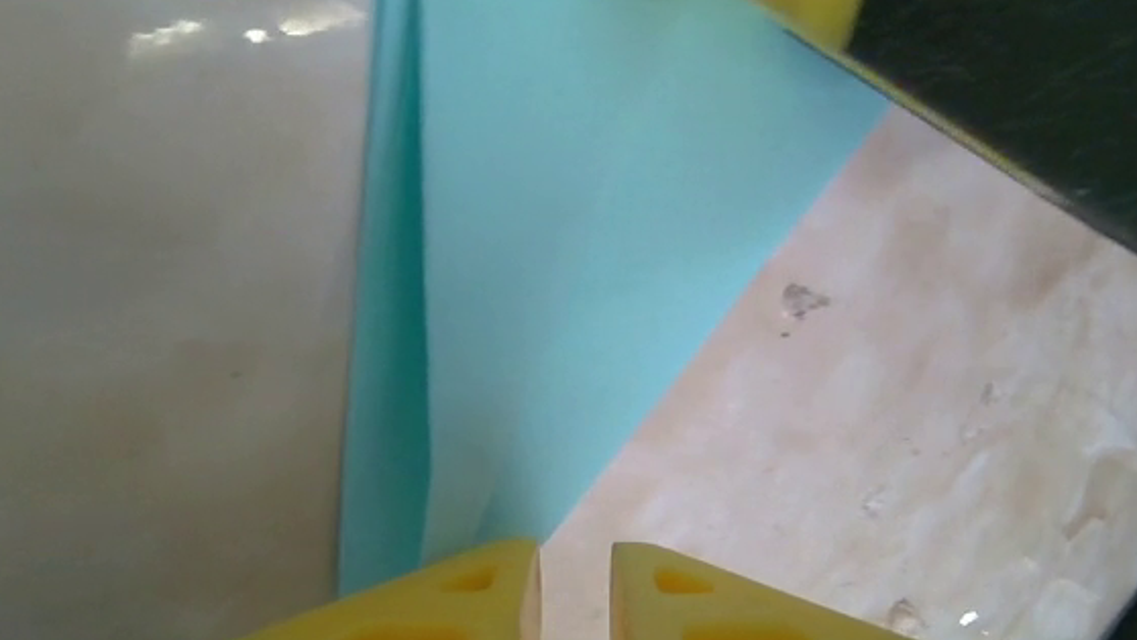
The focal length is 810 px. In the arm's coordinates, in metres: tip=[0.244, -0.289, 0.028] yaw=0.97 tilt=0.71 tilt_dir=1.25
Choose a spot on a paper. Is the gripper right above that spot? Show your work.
Paper: at (632, 135)
Going straight down, the gripper lands at: (515, 531)
Error right in the picture ~ 0.019 m
Error up in the picture ~ 0.049 m
Picture right, in the arm's axes = (cos(yaw), sin(yaw)) = (cos(0.97), sin(0.97)) = (0.565, 0.825)
Picture up, in the arm's axes = (-sin(yaw), cos(yaw)) = (-0.825, 0.565)
Move = error right * picture right + error up * picture up = 0.019 * (0.565, 0.825) + 0.049 * (-0.825, 0.565) = (-0.030, 0.043) m
Goal = tip + move = (0.244, -0.289) + (-0.030, 0.043) = (0.214, -0.246) m
Length of the move = sqrt((-0.030)**2 + 0.043**2) = 0.052 m
Lined up (within 0.02 m)? 0.052 >= 0.02, so no
